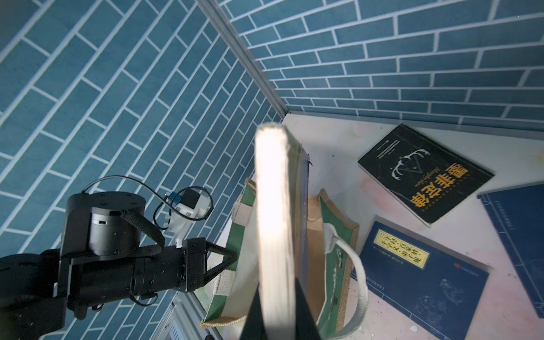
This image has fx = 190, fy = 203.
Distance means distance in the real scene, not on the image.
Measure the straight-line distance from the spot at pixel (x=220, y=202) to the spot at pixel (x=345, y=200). Roughly 43.1 centimetres
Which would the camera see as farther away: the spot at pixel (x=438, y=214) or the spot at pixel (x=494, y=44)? The spot at pixel (x=438, y=214)
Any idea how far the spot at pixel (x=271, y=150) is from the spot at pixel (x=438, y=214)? Roughly 47.2 centimetres
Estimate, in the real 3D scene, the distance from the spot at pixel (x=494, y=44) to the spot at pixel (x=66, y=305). Roughly 63.9 centimetres
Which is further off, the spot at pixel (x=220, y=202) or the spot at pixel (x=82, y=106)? The spot at pixel (x=220, y=202)
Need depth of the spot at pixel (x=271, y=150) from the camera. Roughly 6.0 centimetres
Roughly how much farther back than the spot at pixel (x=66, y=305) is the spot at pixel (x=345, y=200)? Roughly 30.9 centimetres
